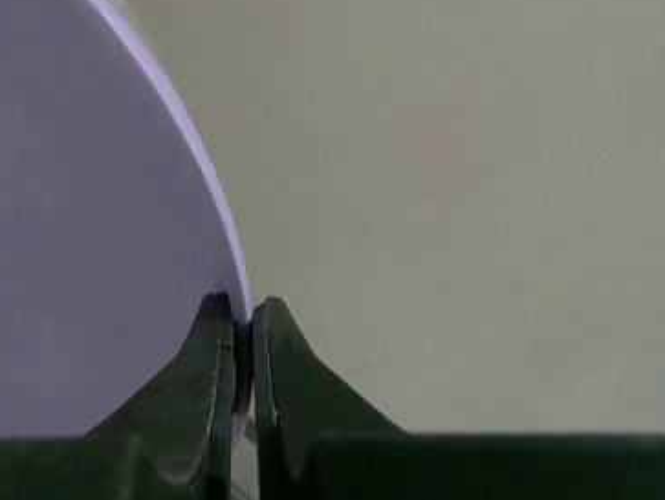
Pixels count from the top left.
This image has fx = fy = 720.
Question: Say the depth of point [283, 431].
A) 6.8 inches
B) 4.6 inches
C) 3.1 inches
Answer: C

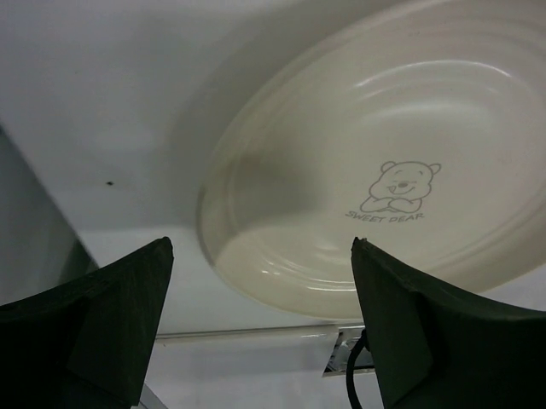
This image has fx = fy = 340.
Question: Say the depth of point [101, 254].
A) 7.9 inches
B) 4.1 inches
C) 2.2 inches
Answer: A

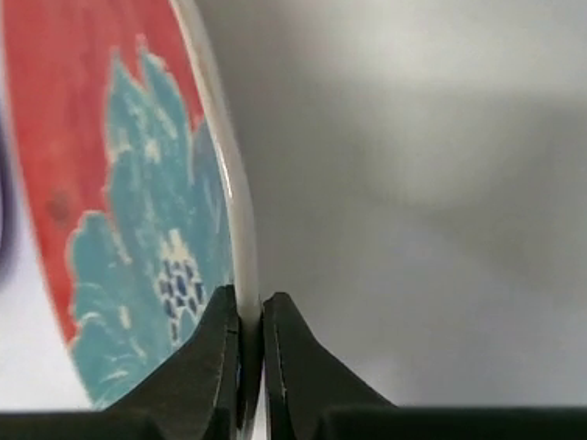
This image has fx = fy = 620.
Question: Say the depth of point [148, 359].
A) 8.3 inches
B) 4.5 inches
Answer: A

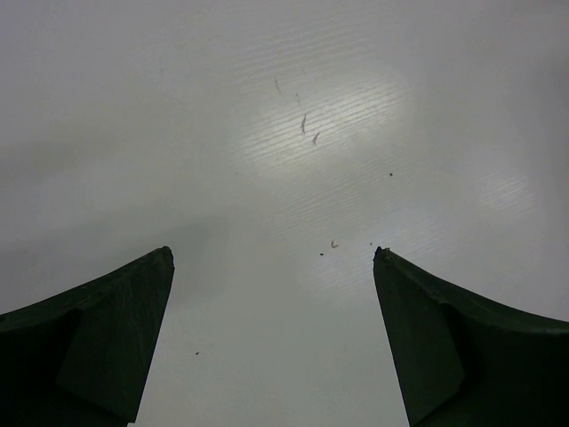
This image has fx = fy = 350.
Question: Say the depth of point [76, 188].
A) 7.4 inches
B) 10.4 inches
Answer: B

